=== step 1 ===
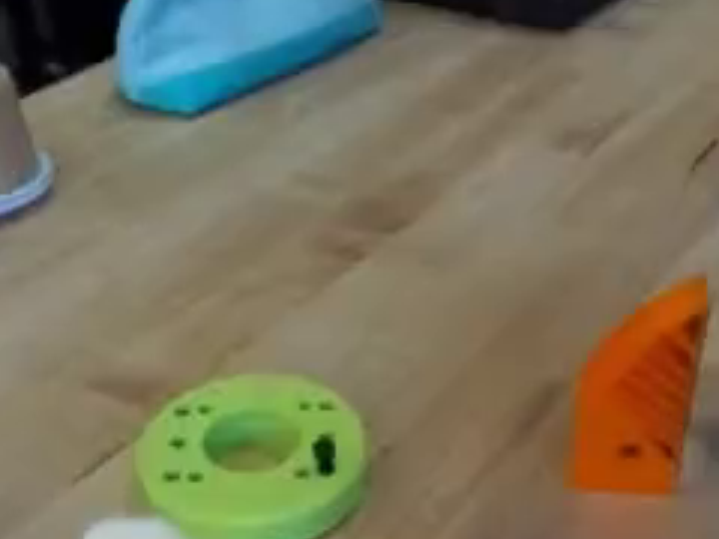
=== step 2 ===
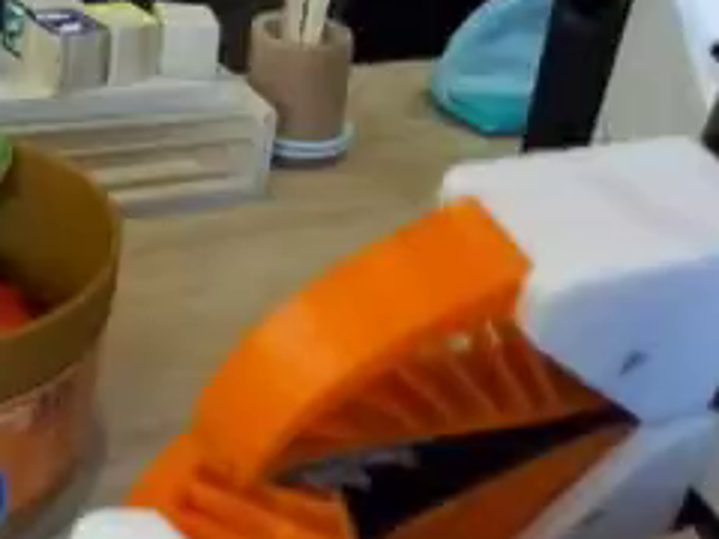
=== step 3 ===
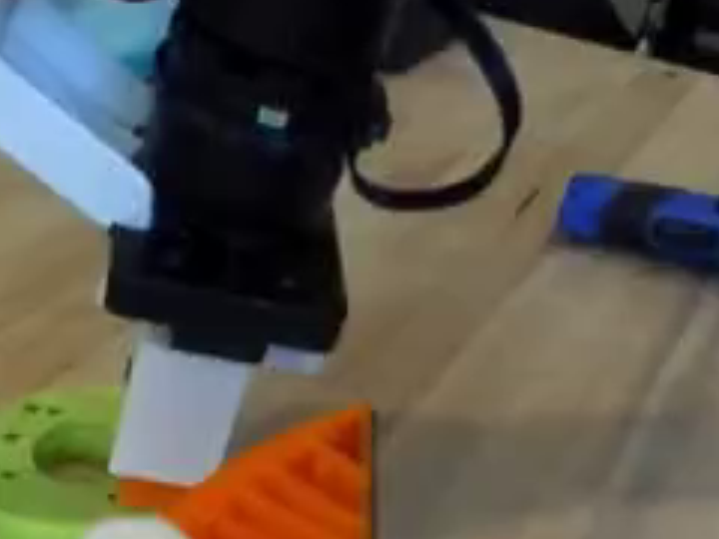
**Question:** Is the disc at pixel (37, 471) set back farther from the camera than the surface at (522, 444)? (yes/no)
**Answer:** no

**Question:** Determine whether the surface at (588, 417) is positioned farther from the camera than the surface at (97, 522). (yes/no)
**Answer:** yes

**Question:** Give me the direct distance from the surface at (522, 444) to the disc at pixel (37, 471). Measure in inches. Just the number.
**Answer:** 8.0

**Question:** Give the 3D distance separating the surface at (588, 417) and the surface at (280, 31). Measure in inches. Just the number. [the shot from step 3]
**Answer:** 11.3

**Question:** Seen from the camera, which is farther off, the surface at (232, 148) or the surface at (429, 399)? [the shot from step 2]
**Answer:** surface at (232, 148)

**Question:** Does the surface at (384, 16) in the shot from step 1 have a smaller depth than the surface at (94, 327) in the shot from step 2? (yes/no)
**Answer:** no

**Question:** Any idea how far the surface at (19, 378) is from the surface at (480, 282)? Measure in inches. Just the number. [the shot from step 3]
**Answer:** 9.7

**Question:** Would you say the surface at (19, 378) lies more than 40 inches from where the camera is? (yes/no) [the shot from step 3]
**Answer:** no

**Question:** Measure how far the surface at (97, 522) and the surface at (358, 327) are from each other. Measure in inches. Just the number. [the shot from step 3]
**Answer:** 7.7

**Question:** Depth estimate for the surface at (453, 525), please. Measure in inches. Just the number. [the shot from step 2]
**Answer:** 7.5

